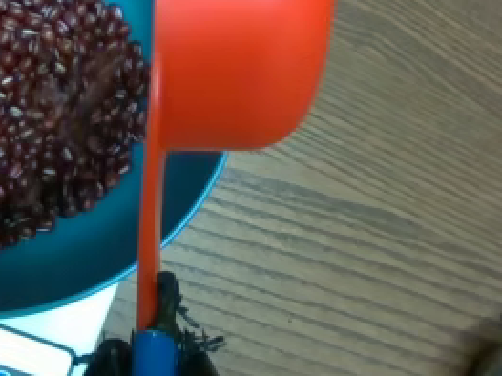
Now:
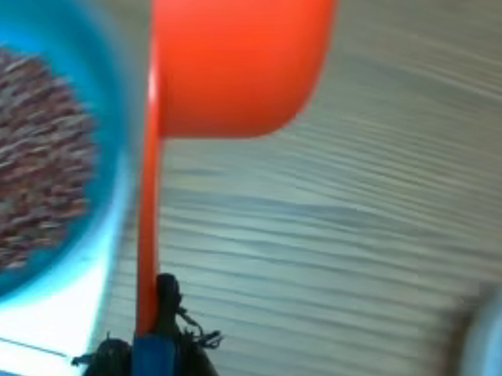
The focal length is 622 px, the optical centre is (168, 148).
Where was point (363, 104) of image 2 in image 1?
[414, 99]
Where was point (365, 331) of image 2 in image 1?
[386, 346]
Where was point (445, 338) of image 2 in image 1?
[463, 361]
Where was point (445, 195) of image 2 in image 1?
[479, 211]
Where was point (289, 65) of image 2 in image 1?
moved
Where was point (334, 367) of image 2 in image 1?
out of view
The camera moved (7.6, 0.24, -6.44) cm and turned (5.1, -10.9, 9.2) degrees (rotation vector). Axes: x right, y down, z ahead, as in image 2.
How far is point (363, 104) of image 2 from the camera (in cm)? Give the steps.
Match in image 1: (414, 99)
Lens distortion: small
Without the rotation = (414, 99) rotated by (-5.1, 10.9, -9.2) degrees = (553, 100)
Disparity in x = 553 - 363 = 190 px
Pixels from centre = 553 - 168 = 385 px
Depth = (focal length * move right - pixels from centre * move ahead) / disparity = (622 * 7.6 - 385 * (-6.44)) / 190 = (4727.2 - (-2479.4)) / 190 = 7206.6 / 190 = 37.9 cm
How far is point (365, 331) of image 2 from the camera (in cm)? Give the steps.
Match in image 1: (386, 346)
Lens distortion: small
Without the rotation = (386, 346) rotated by (-5.1, 10.9, -9.2) degrees = (579, 379)
Disparity in x = 579 - 365 = 214 px
Pixels from centre = 579 - 168 = 411 px
Depth = (focal length * move right - pixels from centre * move ahead) / disparity = (622 * 7.6 - 411 * (-6.44)) / 214 = (4727.2 - (-2646.84)) / 214 = 7374.04 / 214 = 34.5 cm
